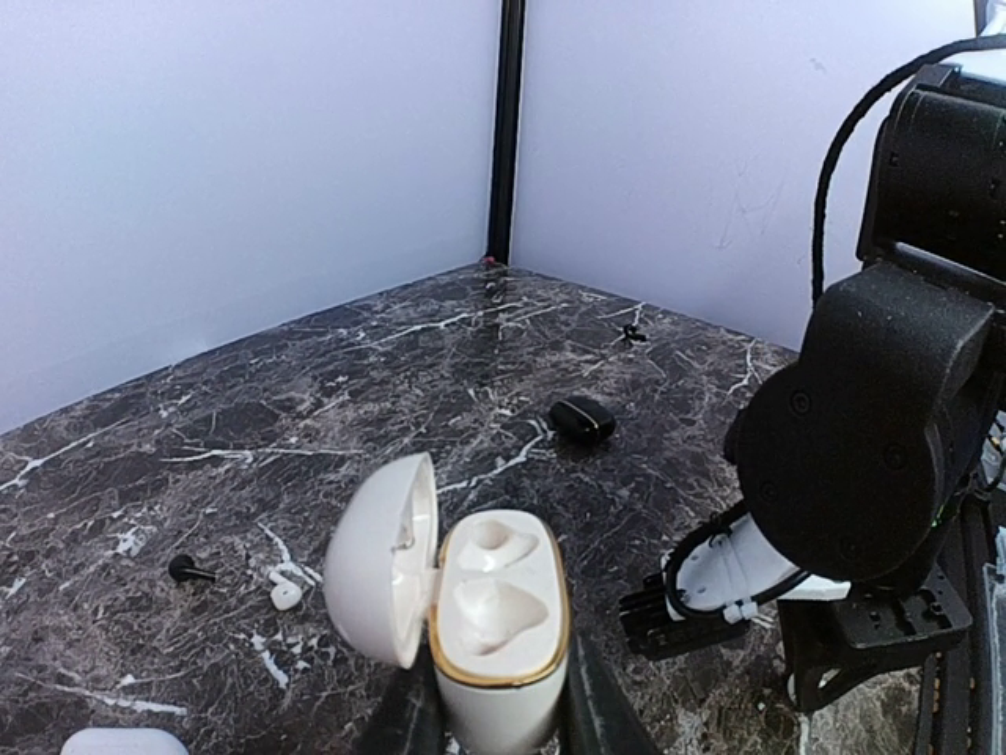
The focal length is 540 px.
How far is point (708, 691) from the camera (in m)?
0.232
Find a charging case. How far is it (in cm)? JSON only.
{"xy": [495, 614], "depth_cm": 8.4}
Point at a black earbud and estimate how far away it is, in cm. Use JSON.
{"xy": [192, 571], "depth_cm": 27.3}
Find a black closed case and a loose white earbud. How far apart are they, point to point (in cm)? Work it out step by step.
Black closed case: pixel (583, 419), depth ≈ 43.2 cm
Loose white earbud: pixel (286, 592), depth ≈ 27.6 cm
Offset across the image ≈ 21.1 cm
Depth offset = 43.2 - 27.6 = 15.6 cm
Distance = √(offset across the image² + depth offset²) = √(21.1² + 15.6²) = 26.2 cm
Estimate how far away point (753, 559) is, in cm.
18.6
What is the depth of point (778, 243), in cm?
68.0
